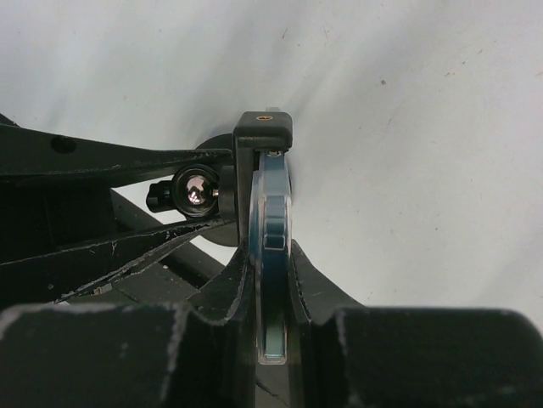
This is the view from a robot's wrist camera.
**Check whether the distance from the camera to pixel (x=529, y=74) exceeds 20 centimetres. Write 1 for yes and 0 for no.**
1

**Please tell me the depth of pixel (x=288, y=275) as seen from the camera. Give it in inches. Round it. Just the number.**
4

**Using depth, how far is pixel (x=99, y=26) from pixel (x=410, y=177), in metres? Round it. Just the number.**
0.35

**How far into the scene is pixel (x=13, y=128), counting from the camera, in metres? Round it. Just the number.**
0.14

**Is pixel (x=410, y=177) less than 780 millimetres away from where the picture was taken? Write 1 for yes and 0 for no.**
1

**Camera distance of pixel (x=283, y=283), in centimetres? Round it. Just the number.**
12

